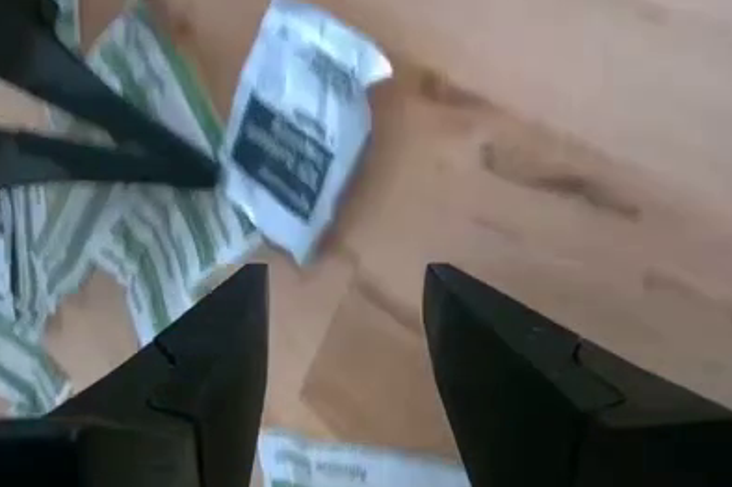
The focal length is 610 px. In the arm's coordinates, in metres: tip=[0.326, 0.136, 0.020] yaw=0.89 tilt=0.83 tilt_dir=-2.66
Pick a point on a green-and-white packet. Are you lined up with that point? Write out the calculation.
Green-and-white packet: at (329, 478)
Going straight down, the gripper lands at: (434, 265)
Gap right in the image: about -0.026 m
Gap up in the image: about -0.057 m
Image right, in the arm's axes = (cos(yaw), sin(yaw)) = (cos(0.89), sin(0.89)) = (0.629, 0.777)
Image up, in the arm's axes = (-sin(yaw), cos(yaw)) = (-0.777, 0.629)
Move = gap right * image right + gap up * image up = -0.026 * (0.629, 0.777) + (-0.057) * (-0.777, 0.629) = (0.028, -0.056) m
New position = tip + move = (0.326, 0.136) + (0.028, -0.056) = (0.354, 0.080) m
Length of the move = sqrt(0.028^2 + (-0.056)^2) = 0.063 m
Lined up (within 0.02 m)? 0.063 >= 0.02, so no
